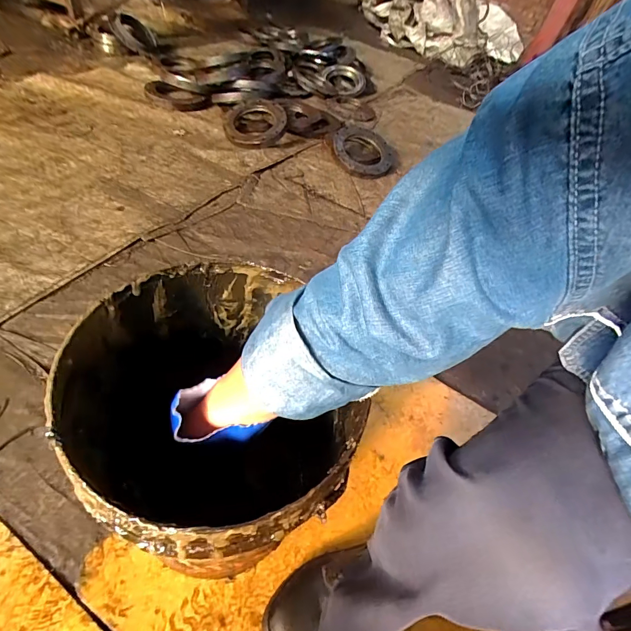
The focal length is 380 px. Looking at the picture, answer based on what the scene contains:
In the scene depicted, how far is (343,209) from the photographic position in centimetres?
113.1

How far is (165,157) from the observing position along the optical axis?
114.8cm

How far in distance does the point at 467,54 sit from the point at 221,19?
1296 millimetres

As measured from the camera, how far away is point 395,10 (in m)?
1.92

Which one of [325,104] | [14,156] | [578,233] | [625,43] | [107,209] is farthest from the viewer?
[325,104]

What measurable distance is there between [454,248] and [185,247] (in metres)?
0.88

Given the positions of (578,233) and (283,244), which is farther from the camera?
(283,244)

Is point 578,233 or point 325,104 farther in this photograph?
point 325,104

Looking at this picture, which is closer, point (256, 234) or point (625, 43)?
point (625, 43)

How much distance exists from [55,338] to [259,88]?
964 mm

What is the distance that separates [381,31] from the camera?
1.82 metres

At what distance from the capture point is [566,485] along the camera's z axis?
21.0 cm

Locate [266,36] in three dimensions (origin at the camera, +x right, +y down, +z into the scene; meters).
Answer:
(-0.181, -1.037, 1.416)

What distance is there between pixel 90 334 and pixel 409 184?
0.34m

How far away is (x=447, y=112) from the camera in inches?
64.99

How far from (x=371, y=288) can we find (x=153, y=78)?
4.927 ft

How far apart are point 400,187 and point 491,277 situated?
8.8 centimetres

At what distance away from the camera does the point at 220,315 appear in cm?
51.6

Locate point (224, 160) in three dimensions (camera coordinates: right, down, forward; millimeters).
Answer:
(-274, -464, 1144)

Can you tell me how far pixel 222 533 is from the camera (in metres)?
0.28

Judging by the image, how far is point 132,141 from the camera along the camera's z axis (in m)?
1.17

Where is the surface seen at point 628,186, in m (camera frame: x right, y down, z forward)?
(0.109, -0.045, 0.133)

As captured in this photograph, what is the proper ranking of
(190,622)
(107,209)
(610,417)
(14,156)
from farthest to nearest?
(14,156) → (107,209) → (190,622) → (610,417)
